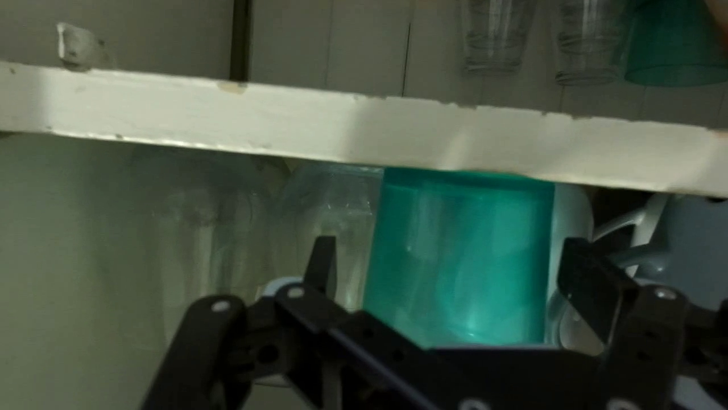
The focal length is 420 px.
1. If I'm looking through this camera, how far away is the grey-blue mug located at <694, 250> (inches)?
It's 7in away.
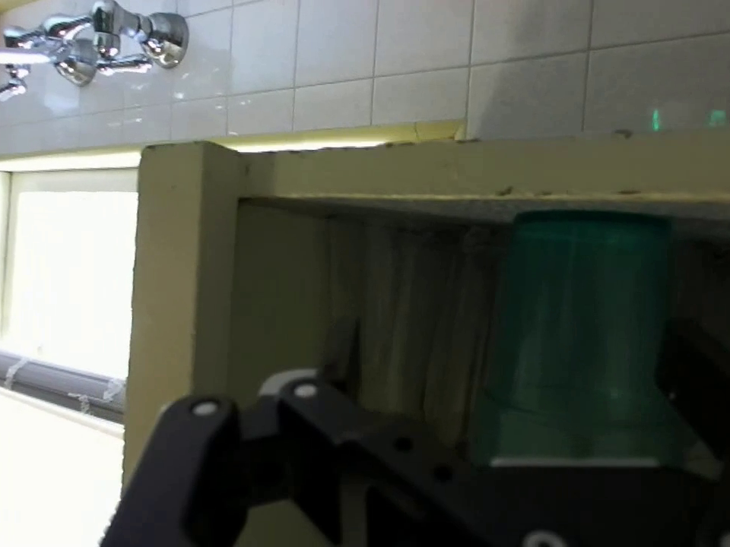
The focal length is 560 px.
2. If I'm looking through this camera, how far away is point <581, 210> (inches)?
It's 8in away.
